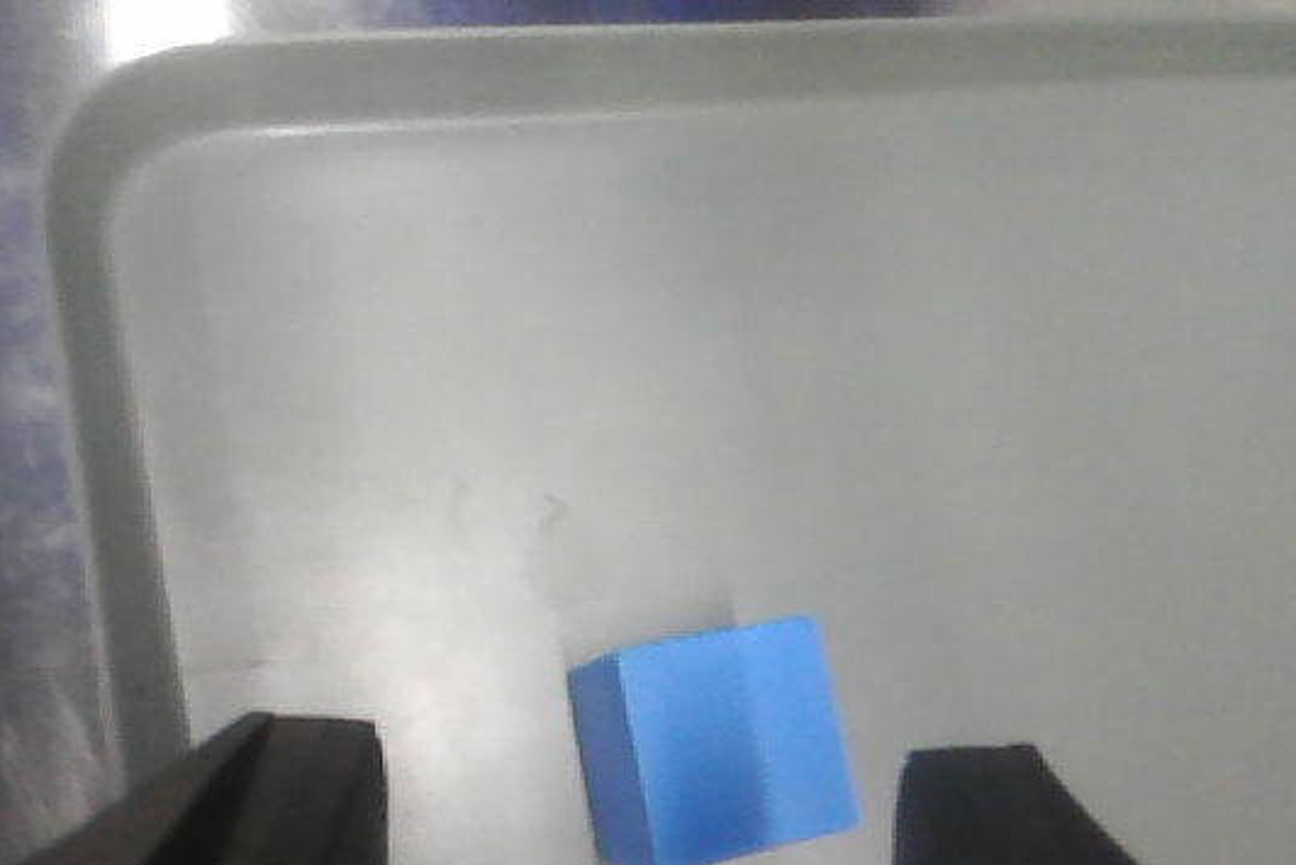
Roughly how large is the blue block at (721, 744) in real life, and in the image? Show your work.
True size ≈ 4.4 cm
Opposite edges: (585, 774), (837, 720)
Size in pixels = √((837 − 585)² + (774 − 720)²) = 258 px
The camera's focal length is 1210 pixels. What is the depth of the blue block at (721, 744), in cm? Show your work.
Distance from the camera = focal length × true size / size in pixels = 1210 × 4.4 / 258 = 20.6 cm
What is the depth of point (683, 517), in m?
0.227
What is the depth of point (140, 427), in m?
0.204
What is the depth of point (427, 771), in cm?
20.7
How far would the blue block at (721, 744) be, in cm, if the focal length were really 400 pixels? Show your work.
Distance from the camera = focal length × true size / size in pixels = 400 × 4.4 / 258 = 6.8 cm
